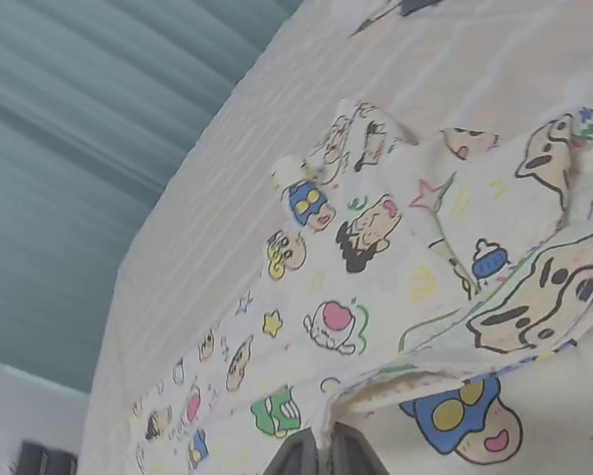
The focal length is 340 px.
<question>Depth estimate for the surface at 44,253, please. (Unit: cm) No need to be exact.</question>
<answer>around 155 cm</answer>
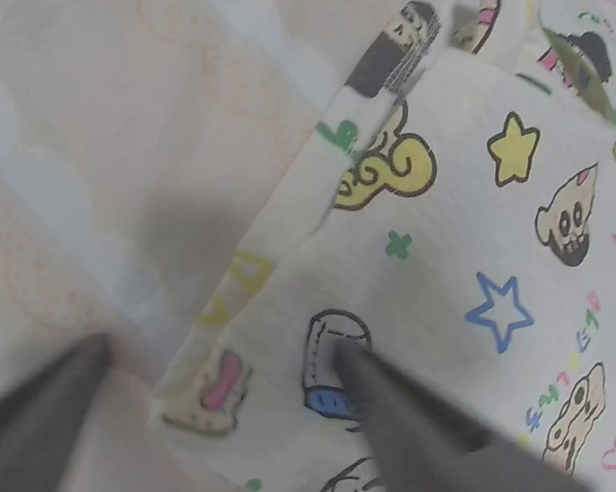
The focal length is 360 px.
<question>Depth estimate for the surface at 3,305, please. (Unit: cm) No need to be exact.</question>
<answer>around 7 cm</answer>
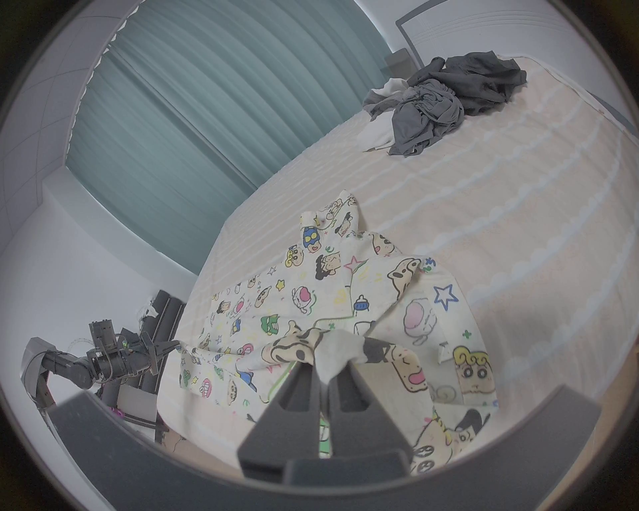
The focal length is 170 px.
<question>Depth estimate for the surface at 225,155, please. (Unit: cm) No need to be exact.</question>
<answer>around 126 cm</answer>
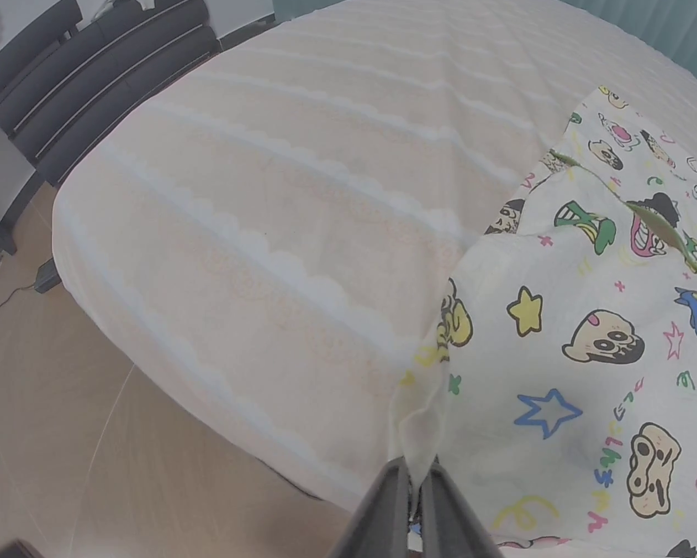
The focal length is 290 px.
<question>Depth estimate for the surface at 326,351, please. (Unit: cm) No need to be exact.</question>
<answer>around 14 cm</answer>
